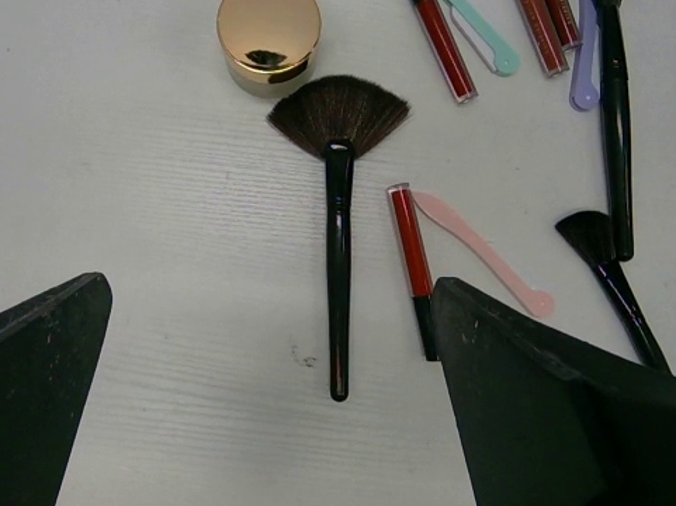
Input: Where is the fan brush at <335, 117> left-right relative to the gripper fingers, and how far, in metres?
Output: 0.030 metres right
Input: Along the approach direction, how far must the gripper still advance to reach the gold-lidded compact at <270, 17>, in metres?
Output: 0.183 metres
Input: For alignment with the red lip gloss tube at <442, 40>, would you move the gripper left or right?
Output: right
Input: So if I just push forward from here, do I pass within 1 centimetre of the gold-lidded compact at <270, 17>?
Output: no
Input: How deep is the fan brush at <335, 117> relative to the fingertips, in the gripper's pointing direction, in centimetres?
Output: 16.9 centimetres
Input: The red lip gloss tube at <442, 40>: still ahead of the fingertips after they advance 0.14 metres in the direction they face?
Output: yes
